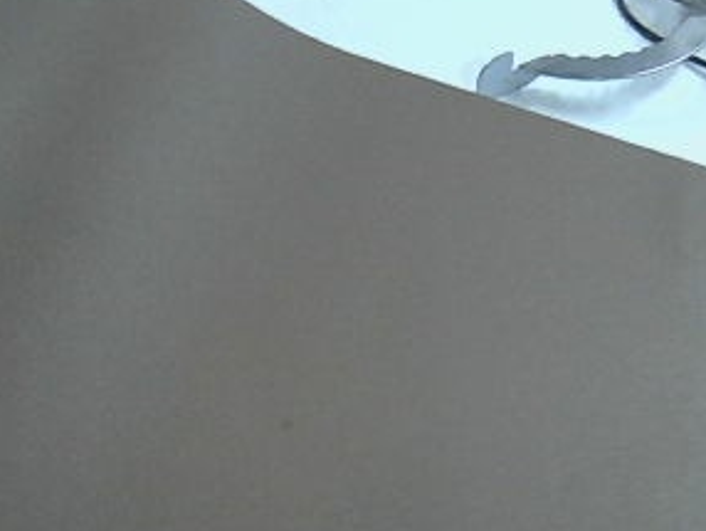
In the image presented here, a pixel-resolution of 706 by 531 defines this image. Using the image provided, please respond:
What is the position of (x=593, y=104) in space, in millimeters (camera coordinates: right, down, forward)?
(99, -66, 476)

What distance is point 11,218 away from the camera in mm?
280

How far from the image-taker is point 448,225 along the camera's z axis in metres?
0.295

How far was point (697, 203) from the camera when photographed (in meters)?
0.309

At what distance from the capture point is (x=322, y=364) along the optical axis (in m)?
0.266

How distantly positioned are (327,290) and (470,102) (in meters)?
0.076

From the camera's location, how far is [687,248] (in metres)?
0.300

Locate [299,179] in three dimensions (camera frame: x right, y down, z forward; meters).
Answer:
(-0.013, -0.022, 0.297)

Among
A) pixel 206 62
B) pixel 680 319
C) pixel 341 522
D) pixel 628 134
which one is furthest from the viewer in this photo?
pixel 628 134

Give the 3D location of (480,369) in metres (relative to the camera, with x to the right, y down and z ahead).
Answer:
(0.030, 0.024, 0.270)

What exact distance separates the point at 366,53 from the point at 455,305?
22.1 centimetres

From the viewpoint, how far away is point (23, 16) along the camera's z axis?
318mm

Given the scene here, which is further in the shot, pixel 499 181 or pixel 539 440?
pixel 499 181

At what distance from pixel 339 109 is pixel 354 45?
0.175 m

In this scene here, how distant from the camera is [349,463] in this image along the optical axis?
0.826 feet

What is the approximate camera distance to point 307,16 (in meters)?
0.487

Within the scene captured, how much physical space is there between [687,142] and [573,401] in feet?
0.781

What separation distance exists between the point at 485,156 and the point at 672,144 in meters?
0.190

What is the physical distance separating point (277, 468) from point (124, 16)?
13.8 centimetres

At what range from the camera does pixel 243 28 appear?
1.063 ft

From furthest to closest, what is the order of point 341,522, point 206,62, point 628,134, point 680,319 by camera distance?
point 628,134
point 206,62
point 680,319
point 341,522

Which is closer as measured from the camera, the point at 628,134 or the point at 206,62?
the point at 206,62
